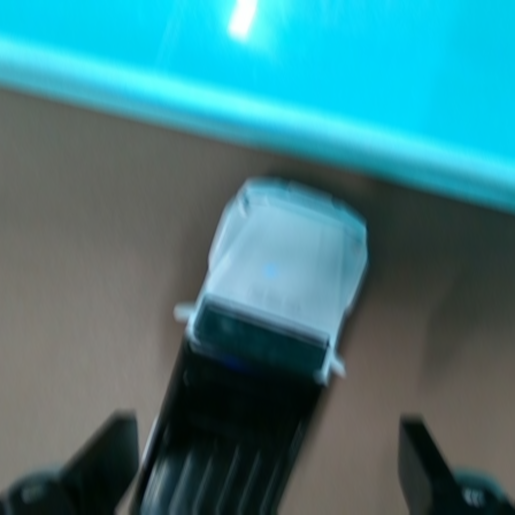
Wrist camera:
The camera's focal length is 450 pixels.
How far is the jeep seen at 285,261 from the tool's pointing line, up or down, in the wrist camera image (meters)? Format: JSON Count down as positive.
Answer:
{"down_m": -0.063}
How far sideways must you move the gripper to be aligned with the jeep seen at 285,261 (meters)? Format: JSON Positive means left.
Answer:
{"left_m": -0.006}
